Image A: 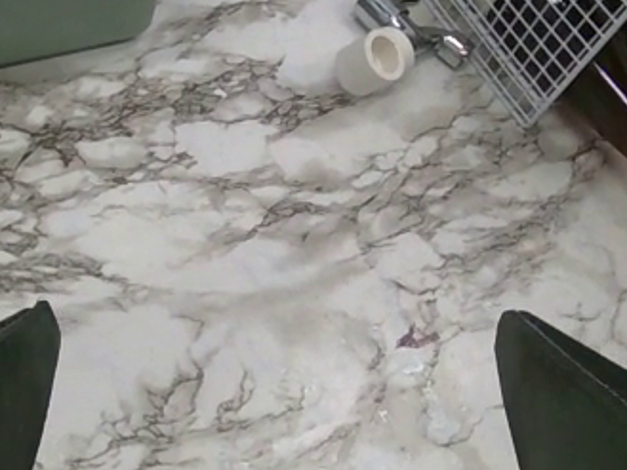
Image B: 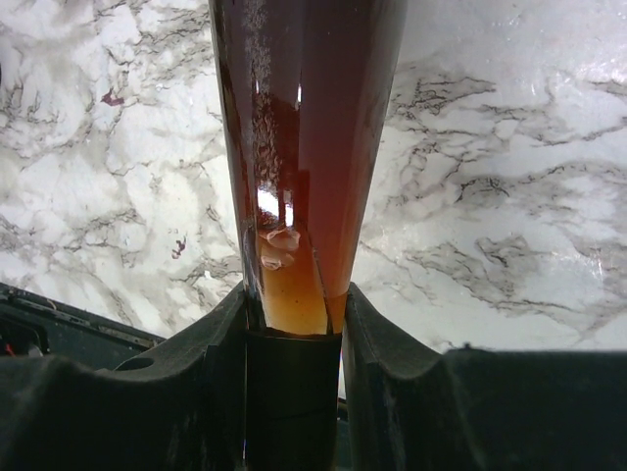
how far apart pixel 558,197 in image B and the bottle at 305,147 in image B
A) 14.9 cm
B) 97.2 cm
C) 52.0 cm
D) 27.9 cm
A
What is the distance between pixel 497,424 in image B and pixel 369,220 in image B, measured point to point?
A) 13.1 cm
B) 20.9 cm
B
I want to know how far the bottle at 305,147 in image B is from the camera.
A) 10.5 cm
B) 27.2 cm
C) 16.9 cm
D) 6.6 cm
A
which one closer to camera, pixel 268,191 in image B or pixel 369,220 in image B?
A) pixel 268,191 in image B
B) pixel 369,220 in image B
A
